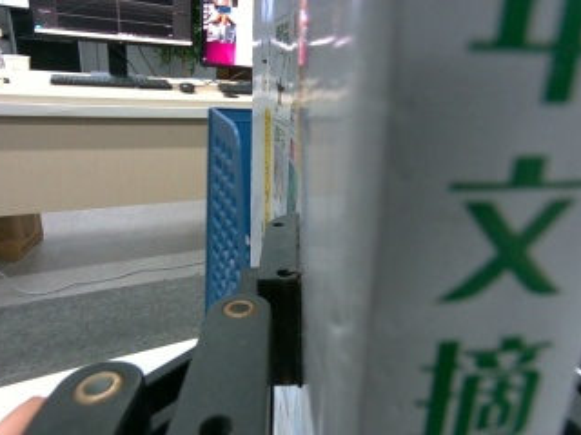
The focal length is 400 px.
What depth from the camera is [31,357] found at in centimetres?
124.4

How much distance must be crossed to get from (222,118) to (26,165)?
1.30 meters

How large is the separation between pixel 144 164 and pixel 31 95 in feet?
1.33

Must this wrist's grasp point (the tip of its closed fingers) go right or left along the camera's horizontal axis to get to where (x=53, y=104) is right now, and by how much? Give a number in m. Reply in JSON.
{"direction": "left", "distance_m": 0.770}

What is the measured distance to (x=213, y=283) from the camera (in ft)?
1.38

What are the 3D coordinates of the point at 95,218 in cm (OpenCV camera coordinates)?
(-103.4, 0.5, 211.1)

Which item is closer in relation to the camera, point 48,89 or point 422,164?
point 422,164

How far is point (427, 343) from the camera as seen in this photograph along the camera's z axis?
0.05 m

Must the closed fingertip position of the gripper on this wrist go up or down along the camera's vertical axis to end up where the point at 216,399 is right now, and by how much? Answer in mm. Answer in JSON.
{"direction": "down", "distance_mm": 20}

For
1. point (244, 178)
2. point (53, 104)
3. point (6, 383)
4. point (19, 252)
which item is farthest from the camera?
point (19, 252)

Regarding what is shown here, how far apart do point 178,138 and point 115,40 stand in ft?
1.82

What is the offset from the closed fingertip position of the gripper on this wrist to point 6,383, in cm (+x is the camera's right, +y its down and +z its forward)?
(-83.4, 47.4, 104.0)

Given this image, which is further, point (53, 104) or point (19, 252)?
point (19, 252)

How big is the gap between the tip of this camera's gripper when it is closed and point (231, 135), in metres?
0.23

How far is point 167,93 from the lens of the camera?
5.065 ft

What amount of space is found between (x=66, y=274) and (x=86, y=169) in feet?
1.66

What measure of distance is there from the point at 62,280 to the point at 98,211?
659mm

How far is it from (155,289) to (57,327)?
14.47 inches

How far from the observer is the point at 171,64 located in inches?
137.34

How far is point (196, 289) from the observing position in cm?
165.9

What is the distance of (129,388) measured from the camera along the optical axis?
6.3 centimetres

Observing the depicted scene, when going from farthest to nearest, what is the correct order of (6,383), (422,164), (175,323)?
(175,323), (6,383), (422,164)

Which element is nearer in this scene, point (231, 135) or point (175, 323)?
point (231, 135)

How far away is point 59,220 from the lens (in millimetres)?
2050

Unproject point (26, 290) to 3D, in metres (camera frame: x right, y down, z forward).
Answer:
(-1.011, 0.282, 1.526)

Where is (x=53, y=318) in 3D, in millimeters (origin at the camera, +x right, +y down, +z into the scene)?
(-839, 357, 1409)

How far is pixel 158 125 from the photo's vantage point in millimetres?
1460
